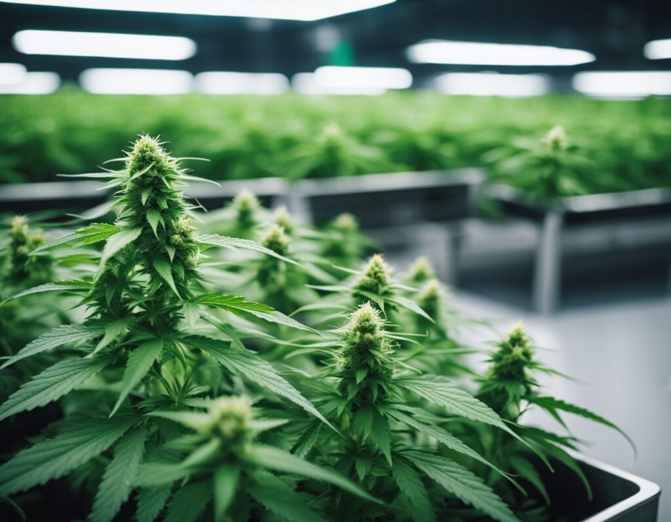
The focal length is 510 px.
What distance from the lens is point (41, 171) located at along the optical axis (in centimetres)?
206

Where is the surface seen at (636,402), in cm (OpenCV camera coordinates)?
(88, 41, 151)

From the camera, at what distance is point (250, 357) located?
60 cm

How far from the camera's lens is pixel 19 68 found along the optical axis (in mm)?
4898

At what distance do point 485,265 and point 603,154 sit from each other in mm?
804

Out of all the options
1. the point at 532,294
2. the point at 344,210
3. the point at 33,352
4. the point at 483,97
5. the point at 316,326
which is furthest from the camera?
the point at 483,97

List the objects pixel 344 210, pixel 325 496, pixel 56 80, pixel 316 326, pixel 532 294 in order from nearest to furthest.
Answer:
pixel 325 496 < pixel 316 326 < pixel 344 210 < pixel 532 294 < pixel 56 80

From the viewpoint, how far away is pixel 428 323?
0.95 meters

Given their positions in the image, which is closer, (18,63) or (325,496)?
(325,496)

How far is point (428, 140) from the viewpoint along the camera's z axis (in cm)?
235

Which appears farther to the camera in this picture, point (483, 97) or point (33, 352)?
point (483, 97)

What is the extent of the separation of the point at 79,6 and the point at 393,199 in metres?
1.45

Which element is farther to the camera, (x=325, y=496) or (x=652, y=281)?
(x=652, y=281)

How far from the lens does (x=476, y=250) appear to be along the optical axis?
2.98m

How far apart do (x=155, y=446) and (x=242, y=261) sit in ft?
1.46

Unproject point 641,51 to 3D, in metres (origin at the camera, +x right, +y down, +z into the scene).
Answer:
(2.24, -1.53, 3.77)

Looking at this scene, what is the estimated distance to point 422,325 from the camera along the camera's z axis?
966 millimetres

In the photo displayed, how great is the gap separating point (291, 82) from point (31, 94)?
253 centimetres

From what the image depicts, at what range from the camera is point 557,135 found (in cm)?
160

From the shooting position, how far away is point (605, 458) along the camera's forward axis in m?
1.24

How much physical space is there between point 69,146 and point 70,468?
1970mm

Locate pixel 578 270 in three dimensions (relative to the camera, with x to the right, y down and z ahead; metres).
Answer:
(1.35, 0.05, 2.85)

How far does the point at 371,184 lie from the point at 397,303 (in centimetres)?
137
